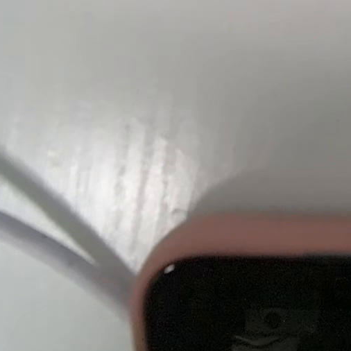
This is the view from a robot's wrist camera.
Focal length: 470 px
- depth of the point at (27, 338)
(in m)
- Around 0.116 m.
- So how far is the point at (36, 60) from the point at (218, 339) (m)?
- Around 0.055 m.
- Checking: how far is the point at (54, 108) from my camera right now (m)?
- Around 0.096 m.
